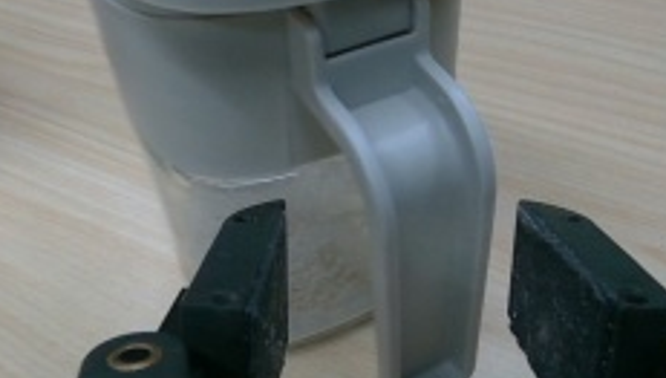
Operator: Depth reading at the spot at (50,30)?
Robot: That's 30.7 centimeters.
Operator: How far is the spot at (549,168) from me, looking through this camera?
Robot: The camera is 22.2 centimeters from the spot at (549,168).
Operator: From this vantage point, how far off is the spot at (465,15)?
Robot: It's roughly 29.9 centimeters from the lens.
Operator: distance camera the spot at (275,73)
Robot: Approximately 11.1 centimeters.
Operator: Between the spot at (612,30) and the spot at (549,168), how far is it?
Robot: My estimate is 10.4 centimeters.
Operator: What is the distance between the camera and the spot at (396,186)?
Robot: The depth is 10.5 centimeters.
